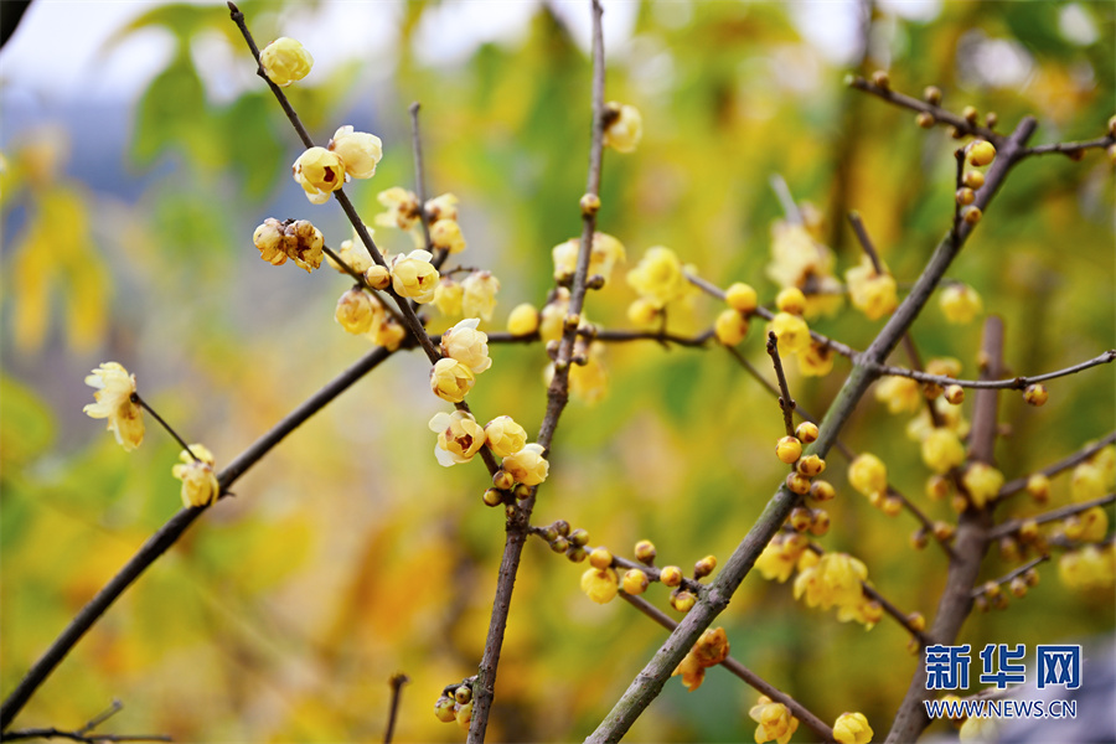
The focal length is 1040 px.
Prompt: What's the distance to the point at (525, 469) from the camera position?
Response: 25.3 cm

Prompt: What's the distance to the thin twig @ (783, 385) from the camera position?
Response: 25.0 cm

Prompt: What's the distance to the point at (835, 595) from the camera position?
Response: 31.4 cm

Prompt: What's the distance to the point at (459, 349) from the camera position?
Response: 24.5 cm

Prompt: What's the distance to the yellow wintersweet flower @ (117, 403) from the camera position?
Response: 29.4 cm

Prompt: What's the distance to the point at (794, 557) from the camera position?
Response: 31.7 cm

